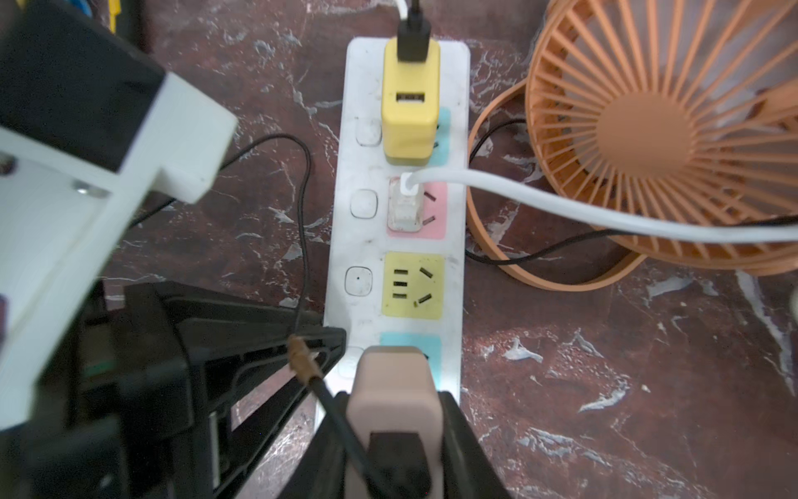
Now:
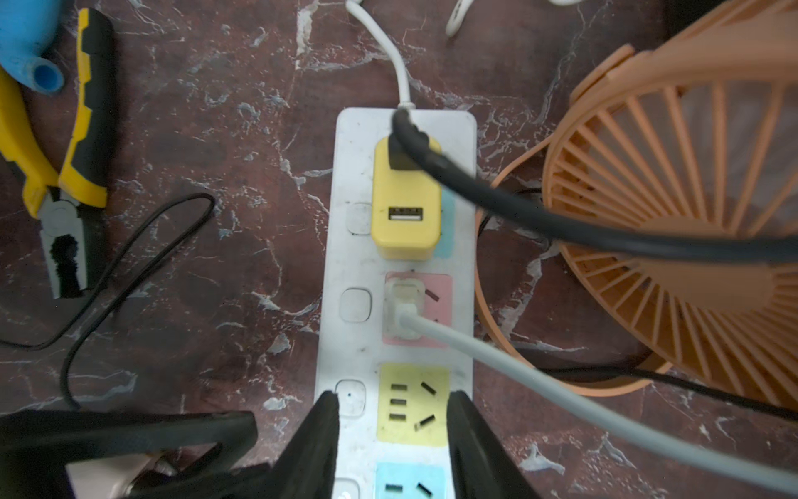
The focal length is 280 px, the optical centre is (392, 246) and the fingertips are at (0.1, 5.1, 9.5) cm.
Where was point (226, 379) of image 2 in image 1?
[245, 281]
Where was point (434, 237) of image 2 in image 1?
[433, 117]
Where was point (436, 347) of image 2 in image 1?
[433, 238]
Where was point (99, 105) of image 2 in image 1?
[127, 36]
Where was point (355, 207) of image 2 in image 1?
[364, 122]
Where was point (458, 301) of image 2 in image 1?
[452, 201]
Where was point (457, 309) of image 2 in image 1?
[451, 207]
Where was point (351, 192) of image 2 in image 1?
[360, 110]
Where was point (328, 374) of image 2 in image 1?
[339, 264]
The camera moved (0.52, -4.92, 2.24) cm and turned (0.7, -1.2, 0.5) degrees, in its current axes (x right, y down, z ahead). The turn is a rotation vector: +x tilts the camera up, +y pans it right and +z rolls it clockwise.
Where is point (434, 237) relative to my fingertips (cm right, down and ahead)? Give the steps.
Match in image 1: (433, 117)
Lens distortion: small, but non-square pixels can throw off triangulation
Depth by eye ≈ 10.1 cm
Right of the camera = (x − centre x) × depth / focal length = (434 − 392) × 10.1 / 280 = 1.5 cm
Down from the camera = (y − centre y) × depth / focal length = (237 − 246) × 10.1 / 280 = -0.3 cm
Offset = (right, down, depth) − fingertips = (1.5, -0.3, 10.1) − (0.1, 5.1, 9.5) = (1.4, -5.4, 0.6) cm
Between the fingers? no
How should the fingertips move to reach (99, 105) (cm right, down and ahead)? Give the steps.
Match in image 1: (127, 36)
Lens distortion: small, but non-square pixels can throw off triangulation
Depth by eye ≈ 17.7 cm
Right of the camera ≈ -18.6 cm
Down from the camera ≈ -8.3 cm
Offset = (right, down, depth) − fingertips = (-18.6, -8.3, 17.7) − (0.1, 5.1, 9.5) = (-18.7, -13.4, 8.2) cm
Between the fingers? no
